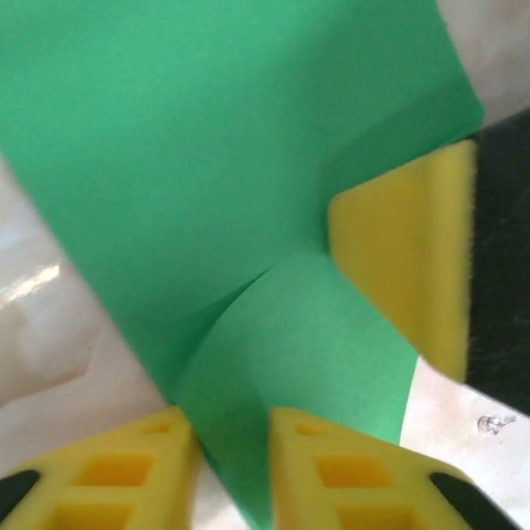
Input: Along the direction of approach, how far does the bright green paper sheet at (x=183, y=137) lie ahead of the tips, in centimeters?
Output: approx. 1.9 centimeters
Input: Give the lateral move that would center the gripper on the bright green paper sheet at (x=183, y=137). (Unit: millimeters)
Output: 10 millimeters to the left
